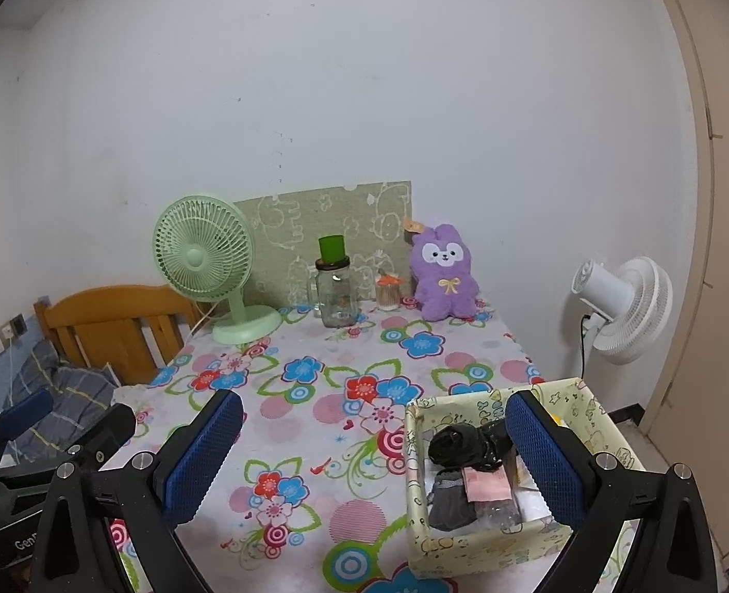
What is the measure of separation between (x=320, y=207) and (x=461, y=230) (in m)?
0.344

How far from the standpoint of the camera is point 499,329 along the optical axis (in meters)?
0.588

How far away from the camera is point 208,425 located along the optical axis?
0.084m

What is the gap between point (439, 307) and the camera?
642mm

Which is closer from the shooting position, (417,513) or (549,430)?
(549,430)

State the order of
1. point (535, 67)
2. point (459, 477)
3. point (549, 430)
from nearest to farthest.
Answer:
point (549, 430)
point (459, 477)
point (535, 67)

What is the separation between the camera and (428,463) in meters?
0.312

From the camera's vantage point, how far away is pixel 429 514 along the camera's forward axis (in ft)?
0.776

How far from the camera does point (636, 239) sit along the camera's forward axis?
0.712 meters

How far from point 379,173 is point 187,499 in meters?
0.720

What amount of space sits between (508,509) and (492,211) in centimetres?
67.3

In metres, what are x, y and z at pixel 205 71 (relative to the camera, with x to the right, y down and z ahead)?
(-0.409, -0.573, 0.582)

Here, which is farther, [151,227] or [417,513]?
[151,227]

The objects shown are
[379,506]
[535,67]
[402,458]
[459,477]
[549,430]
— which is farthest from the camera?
[535,67]

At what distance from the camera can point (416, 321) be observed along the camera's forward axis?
26.03 inches

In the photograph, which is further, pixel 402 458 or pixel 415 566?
pixel 402 458

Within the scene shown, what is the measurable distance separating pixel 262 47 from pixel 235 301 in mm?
629

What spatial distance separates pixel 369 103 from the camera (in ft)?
2.068

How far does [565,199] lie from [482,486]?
0.762m

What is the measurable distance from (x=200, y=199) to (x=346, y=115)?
1.233 feet

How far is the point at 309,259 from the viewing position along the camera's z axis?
773mm

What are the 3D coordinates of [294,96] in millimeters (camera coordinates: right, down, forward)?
(-165, -466, 622)

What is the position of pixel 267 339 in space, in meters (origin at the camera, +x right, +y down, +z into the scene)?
(-0.207, 0.092, 0.651)
